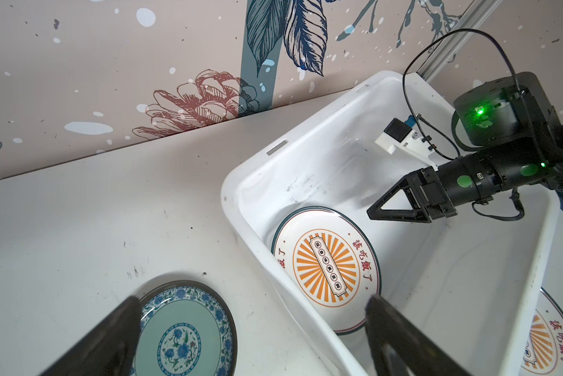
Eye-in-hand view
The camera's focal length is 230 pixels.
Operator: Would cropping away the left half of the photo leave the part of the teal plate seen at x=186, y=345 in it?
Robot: no
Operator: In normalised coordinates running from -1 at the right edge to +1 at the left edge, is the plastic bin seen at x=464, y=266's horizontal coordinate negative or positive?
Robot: negative
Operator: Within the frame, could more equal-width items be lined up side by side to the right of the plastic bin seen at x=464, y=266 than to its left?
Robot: no
